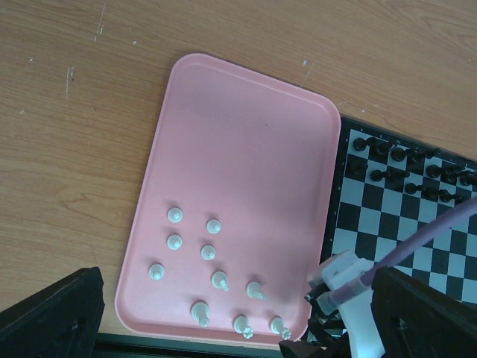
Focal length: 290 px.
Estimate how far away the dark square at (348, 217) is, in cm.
37.1
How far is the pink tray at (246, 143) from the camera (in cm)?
33.1
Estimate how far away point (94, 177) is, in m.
0.300
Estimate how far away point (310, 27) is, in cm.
39.0
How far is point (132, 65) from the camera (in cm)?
32.0
